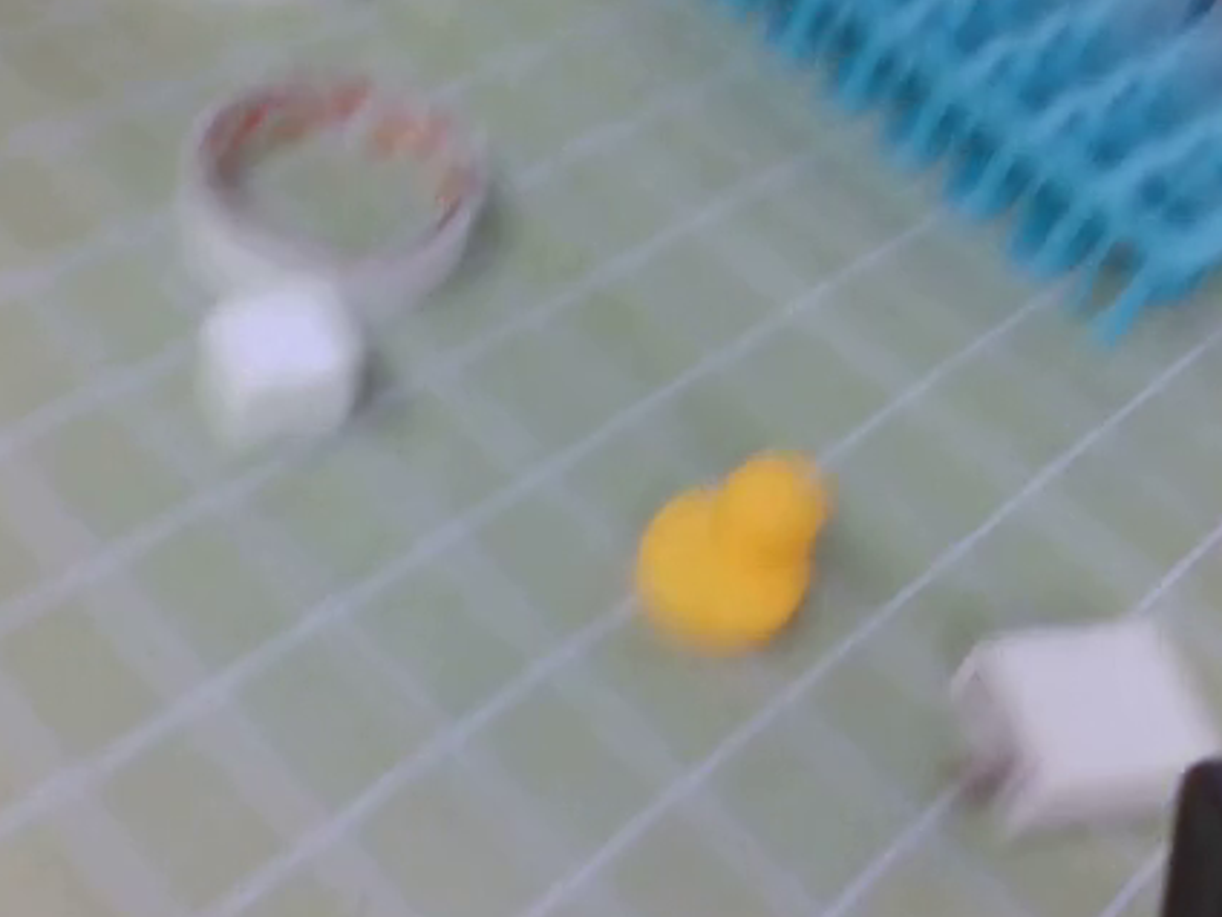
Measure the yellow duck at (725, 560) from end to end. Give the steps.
Real size ≈ 5.1 cm
Opposite edges: (706, 646), (749, 461)
Size in pixels = √((749 − 706)² + (646 − 461)²) = 190 px
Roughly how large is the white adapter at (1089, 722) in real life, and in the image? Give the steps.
Real size ≈ 6.2 cm
Opposite edges: (968, 740), (1205, 705)
Size in pixels = √((1205 − 968)² + (740 − 705)²) = 240 px
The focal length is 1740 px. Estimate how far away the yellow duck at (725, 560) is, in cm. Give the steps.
Distance from the camera = focal length × real size ÷ size in pixels = 1740 × 5.1 ÷ 190 = 46.7 cm
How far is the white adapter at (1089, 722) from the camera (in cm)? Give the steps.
Distance from the camera = focal length × real size ÷ size in pixels = 1740 × 6.2 ÷ 240 = 45.0 cm
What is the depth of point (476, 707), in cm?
45.0
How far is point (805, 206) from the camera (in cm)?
60.7
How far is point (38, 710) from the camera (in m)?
0.42
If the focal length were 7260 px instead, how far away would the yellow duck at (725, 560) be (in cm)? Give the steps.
Distance from the camera = focal length × real size ÷ size in pixels = 7260 × 5.1 ÷ 190 = 194.9 cm
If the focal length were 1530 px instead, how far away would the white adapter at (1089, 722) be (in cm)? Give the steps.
Distance from the camera = focal length × real size ÷ size in pixels = 1530 × 6.2 ÷ 240 = 39.5 cm
